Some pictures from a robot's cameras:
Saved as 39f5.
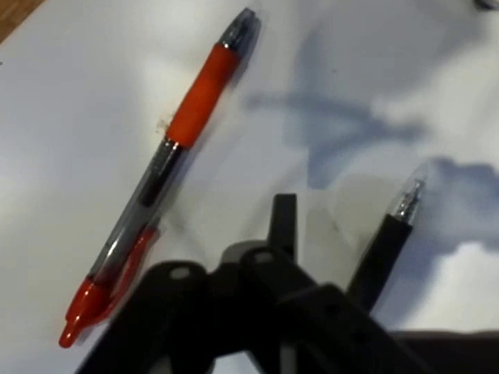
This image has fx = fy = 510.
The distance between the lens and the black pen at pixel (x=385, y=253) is 18.3cm.
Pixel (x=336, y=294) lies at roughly 9.9cm from the camera.
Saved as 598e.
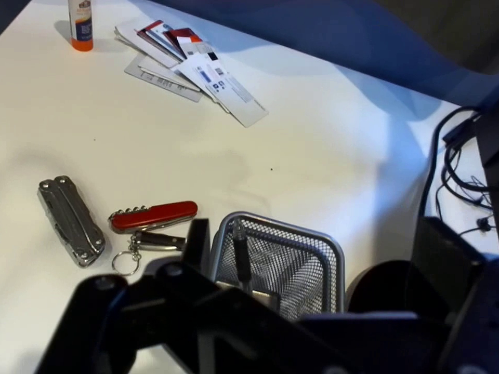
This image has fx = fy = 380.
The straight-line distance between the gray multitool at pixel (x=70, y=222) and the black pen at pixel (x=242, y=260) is 18.2cm.
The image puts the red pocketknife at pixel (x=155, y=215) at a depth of 39.4cm.
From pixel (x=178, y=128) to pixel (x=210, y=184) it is 8.6cm.
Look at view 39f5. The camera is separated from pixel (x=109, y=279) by 20.1cm.
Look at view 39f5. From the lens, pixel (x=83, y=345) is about 21.4cm away.
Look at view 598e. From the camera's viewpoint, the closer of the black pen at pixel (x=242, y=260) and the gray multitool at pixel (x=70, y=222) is the black pen.
